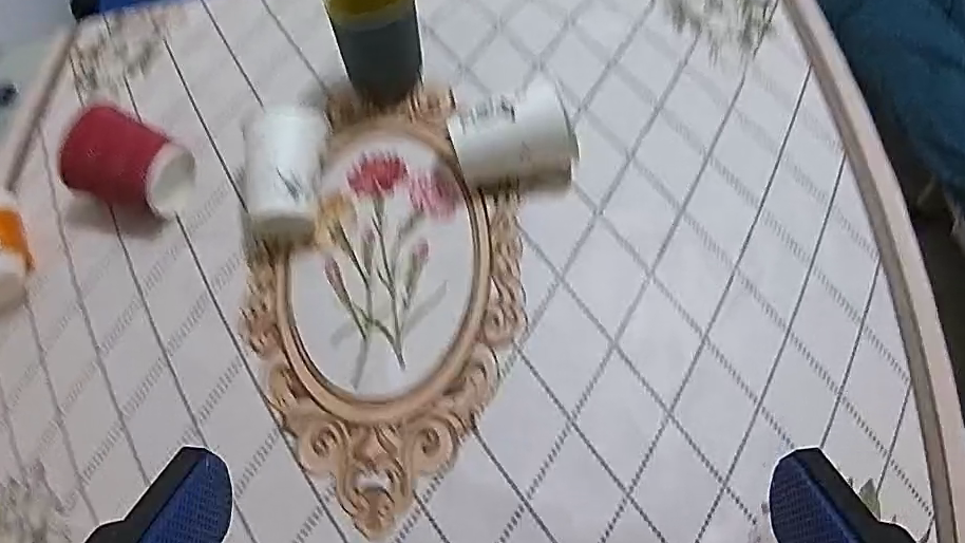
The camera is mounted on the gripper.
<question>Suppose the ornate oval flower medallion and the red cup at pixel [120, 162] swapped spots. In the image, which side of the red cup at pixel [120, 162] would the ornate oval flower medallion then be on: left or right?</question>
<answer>left</answer>
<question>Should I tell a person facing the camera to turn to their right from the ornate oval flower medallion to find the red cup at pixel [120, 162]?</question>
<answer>yes</answer>
